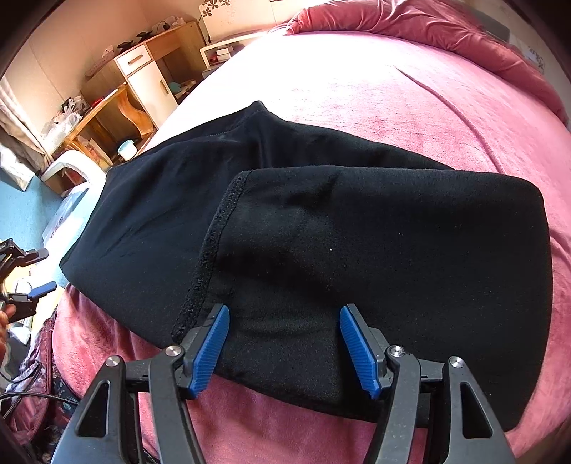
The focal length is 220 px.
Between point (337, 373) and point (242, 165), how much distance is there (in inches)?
7.33

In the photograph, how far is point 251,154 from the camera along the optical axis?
20.1cm

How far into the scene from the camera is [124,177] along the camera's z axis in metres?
0.26

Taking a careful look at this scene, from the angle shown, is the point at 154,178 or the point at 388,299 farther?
the point at 154,178

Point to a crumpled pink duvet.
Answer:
(428, 25)

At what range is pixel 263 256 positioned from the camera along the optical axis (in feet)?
0.44

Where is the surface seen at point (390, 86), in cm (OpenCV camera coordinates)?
(18.3, -27.6, 27.0)

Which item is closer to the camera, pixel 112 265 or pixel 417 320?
pixel 417 320

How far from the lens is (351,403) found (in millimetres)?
93

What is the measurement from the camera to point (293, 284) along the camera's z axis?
0.13 m

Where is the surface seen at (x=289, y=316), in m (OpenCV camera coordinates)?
(0.003, 0.040, 0.124)

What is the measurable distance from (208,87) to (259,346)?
0.55 metres

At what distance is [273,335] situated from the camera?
0.12 metres

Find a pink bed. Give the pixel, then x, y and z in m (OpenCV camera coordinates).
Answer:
(410, 100), at (0.198, -0.231, 0.245)

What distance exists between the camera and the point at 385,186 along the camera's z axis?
0.13 m

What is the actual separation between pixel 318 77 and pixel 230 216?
34.6 centimetres

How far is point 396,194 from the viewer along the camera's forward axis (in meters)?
0.12

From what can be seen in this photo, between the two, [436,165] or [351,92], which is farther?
[351,92]

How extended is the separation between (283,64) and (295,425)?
0.60 meters
